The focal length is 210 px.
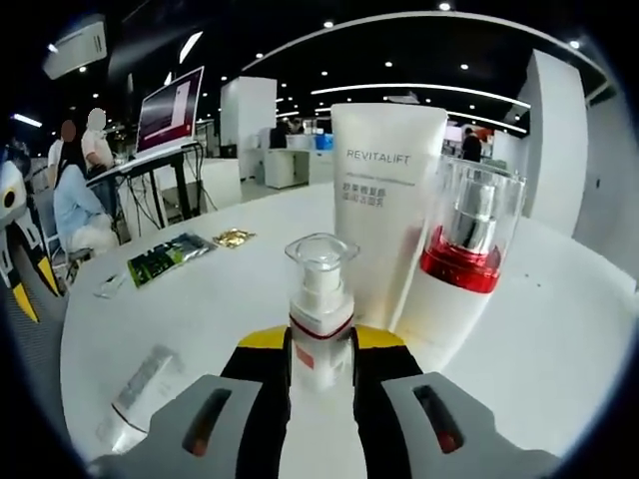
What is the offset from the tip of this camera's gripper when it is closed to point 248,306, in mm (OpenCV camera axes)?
(-93, 24, 90)

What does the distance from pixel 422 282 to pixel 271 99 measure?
5076 millimetres

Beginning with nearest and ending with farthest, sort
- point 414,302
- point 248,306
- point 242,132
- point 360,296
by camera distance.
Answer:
point 414,302 < point 360,296 < point 248,306 < point 242,132

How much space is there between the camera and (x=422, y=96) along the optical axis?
4.331 metres

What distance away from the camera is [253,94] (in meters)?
3.641

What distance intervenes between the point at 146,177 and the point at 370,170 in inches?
66.60

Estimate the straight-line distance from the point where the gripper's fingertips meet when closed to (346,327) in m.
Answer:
0.030

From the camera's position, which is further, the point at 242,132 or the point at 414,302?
the point at 242,132

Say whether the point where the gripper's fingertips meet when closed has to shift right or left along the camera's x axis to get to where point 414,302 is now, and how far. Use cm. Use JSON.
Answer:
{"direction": "right", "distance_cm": 3.1}

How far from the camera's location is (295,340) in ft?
0.341

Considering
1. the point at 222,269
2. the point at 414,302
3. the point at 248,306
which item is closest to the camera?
the point at 414,302

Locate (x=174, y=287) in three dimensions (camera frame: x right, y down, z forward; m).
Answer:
(-0.200, 0.071, 0.230)

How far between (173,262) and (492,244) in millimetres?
374

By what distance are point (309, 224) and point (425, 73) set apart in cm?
481.4

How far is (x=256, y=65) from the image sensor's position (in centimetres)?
322.5

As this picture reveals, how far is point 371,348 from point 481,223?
0.069 meters

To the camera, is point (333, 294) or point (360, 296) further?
point (360, 296)

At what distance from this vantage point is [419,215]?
89 millimetres

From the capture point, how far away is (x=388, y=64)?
9.465 ft

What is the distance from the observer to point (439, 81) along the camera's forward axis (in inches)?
125.13

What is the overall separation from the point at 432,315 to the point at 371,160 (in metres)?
0.076

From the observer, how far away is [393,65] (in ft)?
9.924

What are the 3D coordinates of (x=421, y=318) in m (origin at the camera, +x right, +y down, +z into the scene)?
(0.046, 0.038, 0.083)

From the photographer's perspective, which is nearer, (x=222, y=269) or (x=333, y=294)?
(x=333, y=294)

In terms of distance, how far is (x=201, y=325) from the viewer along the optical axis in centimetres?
18.3

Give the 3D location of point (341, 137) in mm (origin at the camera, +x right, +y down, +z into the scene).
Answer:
(10, -49, 97)

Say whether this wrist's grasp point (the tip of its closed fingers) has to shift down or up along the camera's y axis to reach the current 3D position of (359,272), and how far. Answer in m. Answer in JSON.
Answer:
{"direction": "up", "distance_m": 0.035}
